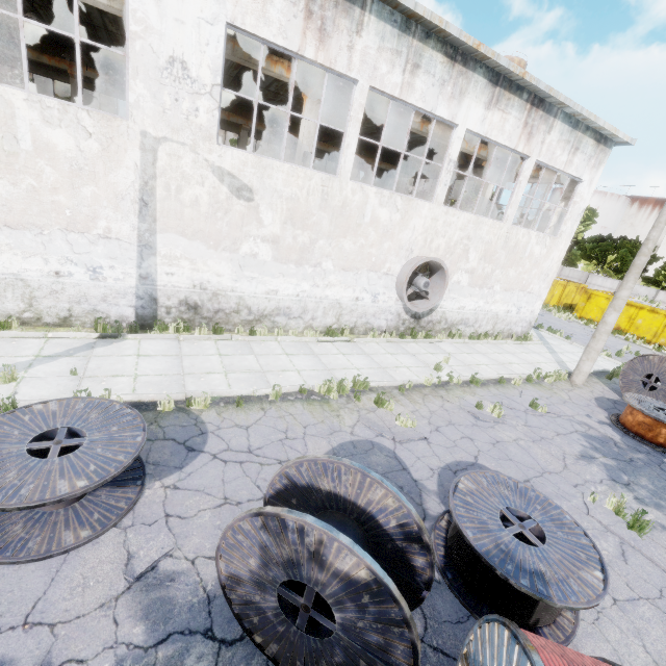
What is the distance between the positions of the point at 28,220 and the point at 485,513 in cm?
1122

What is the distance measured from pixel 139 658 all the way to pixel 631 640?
6.12m

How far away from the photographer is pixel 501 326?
17156mm

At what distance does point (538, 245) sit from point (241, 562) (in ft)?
58.0

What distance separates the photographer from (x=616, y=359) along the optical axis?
60.7 feet

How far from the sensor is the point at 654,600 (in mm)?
5109

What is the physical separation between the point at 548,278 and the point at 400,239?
9902 mm

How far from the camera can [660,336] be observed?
24.1m

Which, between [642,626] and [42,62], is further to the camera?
[42,62]

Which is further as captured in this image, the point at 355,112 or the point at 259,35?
the point at 355,112

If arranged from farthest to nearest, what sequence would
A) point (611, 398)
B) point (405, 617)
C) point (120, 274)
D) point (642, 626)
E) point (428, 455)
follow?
point (611, 398)
point (120, 274)
point (428, 455)
point (642, 626)
point (405, 617)

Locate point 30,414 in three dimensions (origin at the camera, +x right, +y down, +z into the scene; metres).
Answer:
(-4.36, 1.18, 4.80)

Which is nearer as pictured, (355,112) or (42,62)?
(355,112)

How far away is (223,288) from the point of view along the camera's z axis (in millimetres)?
10430

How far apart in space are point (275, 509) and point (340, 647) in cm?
142

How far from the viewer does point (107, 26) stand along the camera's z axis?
1559 cm

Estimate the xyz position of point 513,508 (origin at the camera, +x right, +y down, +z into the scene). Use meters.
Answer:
(2.76, 2.68, 5.09)

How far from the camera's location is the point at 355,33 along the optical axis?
9.14m

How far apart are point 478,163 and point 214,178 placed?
61.6 feet

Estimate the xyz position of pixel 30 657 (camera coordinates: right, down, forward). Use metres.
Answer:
(-2.88, 3.09, 3.17)

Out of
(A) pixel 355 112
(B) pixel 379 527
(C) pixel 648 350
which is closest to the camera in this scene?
(B) pixel 379 527

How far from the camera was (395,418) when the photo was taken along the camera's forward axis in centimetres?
816

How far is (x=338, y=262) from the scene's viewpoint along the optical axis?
1176cm
